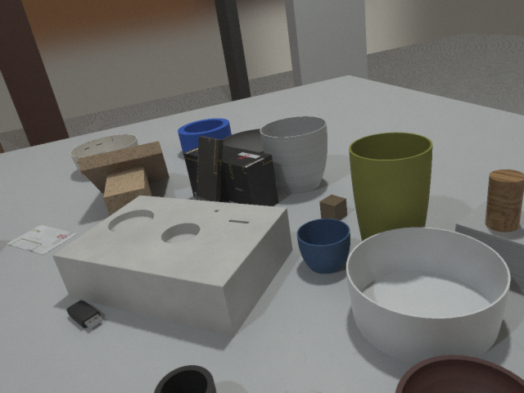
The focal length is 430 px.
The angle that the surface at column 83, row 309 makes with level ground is 0 degrees.
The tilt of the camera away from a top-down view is 65 degrees.
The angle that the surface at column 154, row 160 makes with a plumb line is 53 degrees.
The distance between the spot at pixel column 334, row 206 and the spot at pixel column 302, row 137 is 10.4 centimetres.
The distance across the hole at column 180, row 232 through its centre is 4.0 centimetres.
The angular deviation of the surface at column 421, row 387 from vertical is 40 degrees.
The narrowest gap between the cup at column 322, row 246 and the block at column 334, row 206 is 5.7 centimetres.
